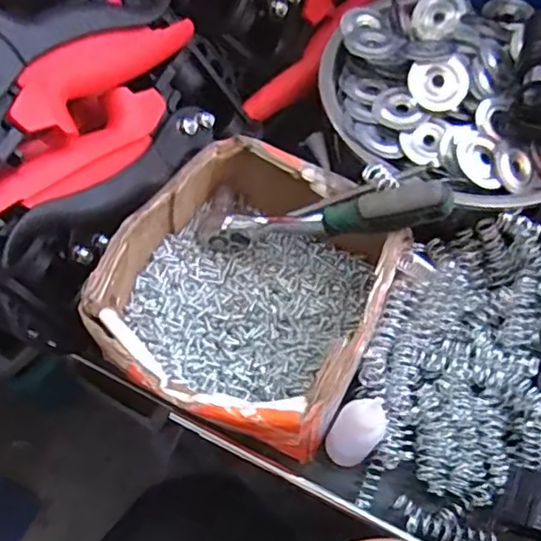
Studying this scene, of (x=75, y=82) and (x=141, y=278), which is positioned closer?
(x=75, y=82)

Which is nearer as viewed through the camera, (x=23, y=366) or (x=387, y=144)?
(x=387, y=144)

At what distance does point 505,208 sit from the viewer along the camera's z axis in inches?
13.62

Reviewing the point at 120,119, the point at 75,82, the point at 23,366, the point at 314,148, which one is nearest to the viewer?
the point at 75,82

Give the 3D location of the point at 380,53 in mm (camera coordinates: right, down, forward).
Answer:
(68, -132, 389)

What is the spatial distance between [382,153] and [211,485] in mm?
257

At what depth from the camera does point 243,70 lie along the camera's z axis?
0.43 meters

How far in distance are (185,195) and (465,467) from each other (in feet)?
0.73

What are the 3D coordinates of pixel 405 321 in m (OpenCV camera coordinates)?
(0.078, 0.031, 0.343)

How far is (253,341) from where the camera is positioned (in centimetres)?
35.2

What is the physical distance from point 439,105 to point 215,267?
16.5 cm

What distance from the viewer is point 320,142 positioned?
0.45m

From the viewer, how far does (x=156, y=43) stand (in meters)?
0.34

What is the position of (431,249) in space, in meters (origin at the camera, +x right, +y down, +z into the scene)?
(0.098, -0.011, 0.368)

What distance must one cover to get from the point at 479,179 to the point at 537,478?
17.4 cm

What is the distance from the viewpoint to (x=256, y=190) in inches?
15.50

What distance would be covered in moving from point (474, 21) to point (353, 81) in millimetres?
93

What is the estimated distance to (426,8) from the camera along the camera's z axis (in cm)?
42.9

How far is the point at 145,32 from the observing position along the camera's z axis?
339 mm

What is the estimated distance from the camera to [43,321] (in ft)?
1.09

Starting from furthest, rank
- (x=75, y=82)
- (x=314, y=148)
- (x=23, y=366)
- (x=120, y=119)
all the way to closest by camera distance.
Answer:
1. (x=23, y=366)
2. (x=314, y=148)
3. (x=120, y=119)
4. (x=75, y=82)

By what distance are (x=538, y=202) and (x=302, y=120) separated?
17.5cm

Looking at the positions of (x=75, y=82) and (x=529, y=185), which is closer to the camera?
(x=75, y=82)
